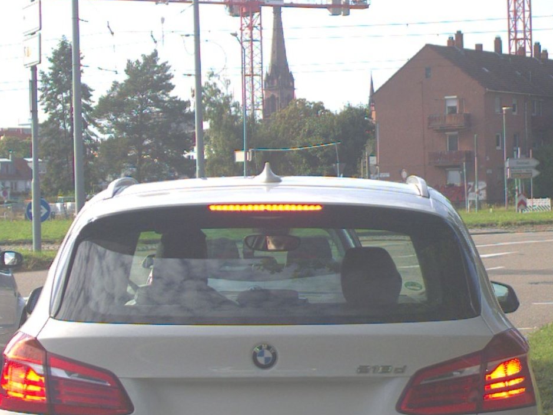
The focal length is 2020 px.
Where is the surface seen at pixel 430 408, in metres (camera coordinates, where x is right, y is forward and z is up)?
(0.45, 5.87, -0.58)

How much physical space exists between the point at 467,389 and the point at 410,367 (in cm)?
19

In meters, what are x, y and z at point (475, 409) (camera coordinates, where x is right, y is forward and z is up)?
(0.58, 5.88, -0.59)

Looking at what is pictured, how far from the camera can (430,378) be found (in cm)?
587

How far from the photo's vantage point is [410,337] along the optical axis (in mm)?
5819

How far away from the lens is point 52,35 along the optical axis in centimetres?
3789

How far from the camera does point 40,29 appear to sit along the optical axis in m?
39.0

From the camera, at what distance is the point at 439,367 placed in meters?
5.86

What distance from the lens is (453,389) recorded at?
5866 millimetres

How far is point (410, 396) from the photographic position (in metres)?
5.85

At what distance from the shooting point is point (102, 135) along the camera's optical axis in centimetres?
7104

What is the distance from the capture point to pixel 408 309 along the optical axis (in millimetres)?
5936

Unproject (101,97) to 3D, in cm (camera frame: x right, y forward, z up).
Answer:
(-617, 7100, 383)
